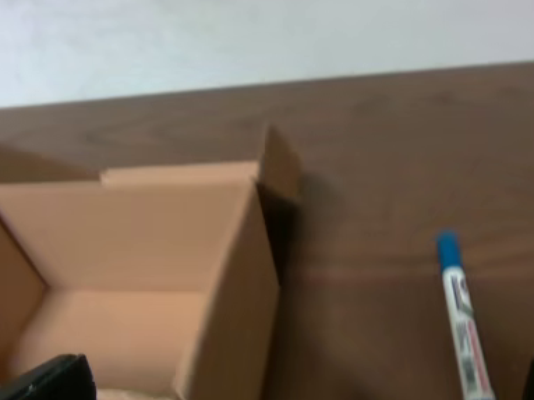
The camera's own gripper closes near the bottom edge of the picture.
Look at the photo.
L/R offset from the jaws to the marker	91 millimeters right
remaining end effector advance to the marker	130 millimeters
